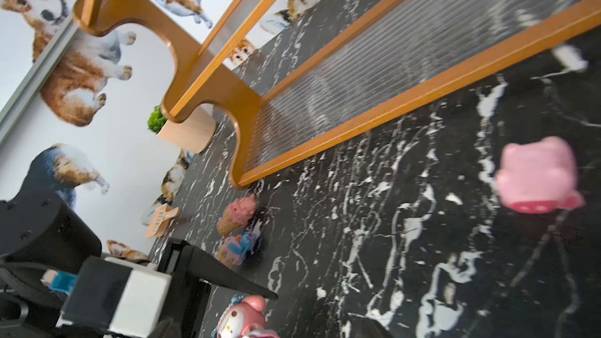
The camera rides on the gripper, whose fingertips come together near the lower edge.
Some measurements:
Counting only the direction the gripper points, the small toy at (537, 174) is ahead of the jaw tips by 2.7 inches.
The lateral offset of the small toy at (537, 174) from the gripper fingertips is 5.7 inches right.
